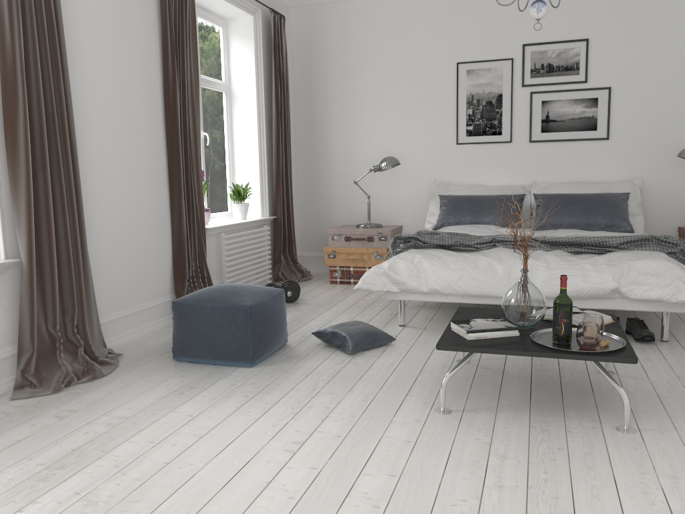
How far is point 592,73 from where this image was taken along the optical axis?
220 inches

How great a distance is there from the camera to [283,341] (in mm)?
3701

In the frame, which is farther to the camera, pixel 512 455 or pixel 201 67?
pixel 201 67

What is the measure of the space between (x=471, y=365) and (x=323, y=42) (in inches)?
169

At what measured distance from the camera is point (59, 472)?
2.20 m

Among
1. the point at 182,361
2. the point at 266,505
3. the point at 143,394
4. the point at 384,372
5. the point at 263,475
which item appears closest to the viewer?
the point at 266,505

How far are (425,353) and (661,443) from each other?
147cm

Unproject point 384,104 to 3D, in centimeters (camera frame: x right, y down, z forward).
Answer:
(45, -161, 625)

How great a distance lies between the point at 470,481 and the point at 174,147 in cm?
324

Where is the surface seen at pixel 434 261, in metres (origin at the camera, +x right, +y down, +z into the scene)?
(0.62, 0.03, 4.01)

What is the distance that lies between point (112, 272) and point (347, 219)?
317 cm

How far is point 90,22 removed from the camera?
3.60 m

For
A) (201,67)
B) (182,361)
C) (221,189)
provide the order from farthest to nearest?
(221,189)
(201,67)
(182,361)

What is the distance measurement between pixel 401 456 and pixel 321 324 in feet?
6.95

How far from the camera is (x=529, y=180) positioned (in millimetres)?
5901

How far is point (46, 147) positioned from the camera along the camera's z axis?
10.1ft

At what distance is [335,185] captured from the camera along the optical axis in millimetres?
6539

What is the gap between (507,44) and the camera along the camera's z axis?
5799mm

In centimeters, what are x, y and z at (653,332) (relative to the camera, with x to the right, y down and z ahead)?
(205, 50, 391)

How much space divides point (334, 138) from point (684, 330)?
12.8ft

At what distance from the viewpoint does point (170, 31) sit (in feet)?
14.0

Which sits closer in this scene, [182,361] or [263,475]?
[263,475]

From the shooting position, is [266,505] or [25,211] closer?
[266,505]
